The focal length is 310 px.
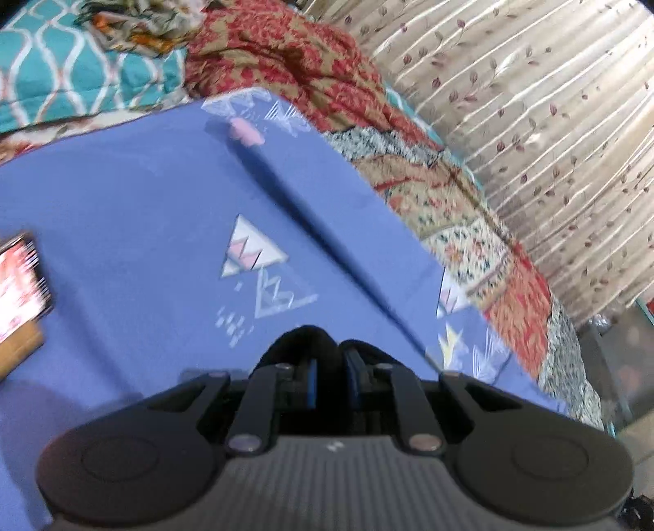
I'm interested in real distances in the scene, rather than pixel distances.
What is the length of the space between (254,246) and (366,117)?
16.94 inches

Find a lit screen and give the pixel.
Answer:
(21, 286)

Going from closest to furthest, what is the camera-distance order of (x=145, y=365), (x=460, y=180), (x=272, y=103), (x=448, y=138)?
(x=145, y=365) < (x=272, y=103) < (x=460, y=180) < (x=448, y=138)

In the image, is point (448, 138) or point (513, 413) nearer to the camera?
point (513, 413)

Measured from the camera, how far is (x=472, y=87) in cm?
86.8

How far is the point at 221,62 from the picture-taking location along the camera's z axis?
1.432ft

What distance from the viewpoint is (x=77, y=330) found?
16.3 centimetres

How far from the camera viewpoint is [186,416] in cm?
6.4

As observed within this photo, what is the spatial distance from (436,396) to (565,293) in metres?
1.471

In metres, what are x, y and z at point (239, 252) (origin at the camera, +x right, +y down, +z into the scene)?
(-0.106, -0.030, 0.325)

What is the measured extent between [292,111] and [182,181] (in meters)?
0.293

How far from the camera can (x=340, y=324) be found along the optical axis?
14.17 inches

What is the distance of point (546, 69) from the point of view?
0.712m

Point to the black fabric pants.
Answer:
(305, 342)

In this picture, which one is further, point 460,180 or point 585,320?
point 585,320

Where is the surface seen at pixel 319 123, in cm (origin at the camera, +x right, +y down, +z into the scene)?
(-3.1, -31.1, 54.9)

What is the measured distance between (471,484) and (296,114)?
1.975ft

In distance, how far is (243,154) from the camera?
42.3 cm

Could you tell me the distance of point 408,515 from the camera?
38 mm
